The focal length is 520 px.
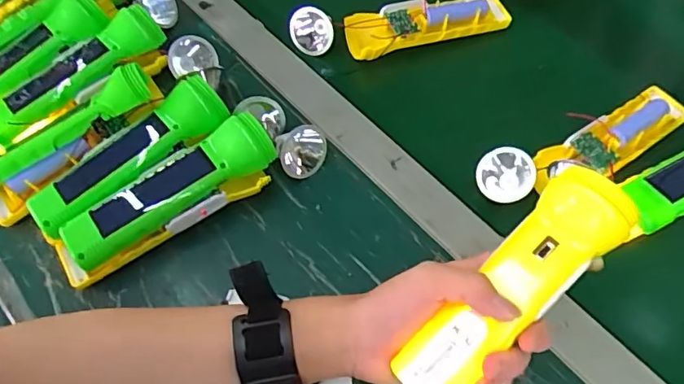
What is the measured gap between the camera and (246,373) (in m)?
0.314

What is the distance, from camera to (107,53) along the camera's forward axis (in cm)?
44.2

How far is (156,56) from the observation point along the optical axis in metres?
0.460

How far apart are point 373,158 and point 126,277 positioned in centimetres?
21.7

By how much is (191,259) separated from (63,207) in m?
0.098

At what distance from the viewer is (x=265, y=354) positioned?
0.311 m

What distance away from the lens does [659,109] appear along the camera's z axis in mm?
444

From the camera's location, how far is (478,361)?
290 millimetres

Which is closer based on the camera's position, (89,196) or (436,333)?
(436,333)

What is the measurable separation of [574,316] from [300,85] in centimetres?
30.3

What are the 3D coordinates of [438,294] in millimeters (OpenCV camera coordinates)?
(54, 57, 292)

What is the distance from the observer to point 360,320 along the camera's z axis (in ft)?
1.015

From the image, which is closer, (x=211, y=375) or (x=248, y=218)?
(x=211, y=375)

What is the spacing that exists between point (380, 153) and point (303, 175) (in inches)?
2.80

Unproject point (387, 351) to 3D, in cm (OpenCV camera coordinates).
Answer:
(2.7, 9.4, 30.7)

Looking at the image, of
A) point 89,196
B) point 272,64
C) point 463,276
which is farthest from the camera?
point 272,64

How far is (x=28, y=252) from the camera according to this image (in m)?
0.404

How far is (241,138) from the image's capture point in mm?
398

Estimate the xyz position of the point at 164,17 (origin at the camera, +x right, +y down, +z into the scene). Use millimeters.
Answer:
(-172, -169, 505)

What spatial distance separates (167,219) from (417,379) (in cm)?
21.1

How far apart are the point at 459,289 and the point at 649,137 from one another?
0.897ft

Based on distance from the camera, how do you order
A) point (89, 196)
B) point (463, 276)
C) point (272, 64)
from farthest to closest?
1. point (272, 64)
2. point (89, 196)
3. point (463, 276)

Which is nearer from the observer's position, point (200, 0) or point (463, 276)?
point (463, 276)
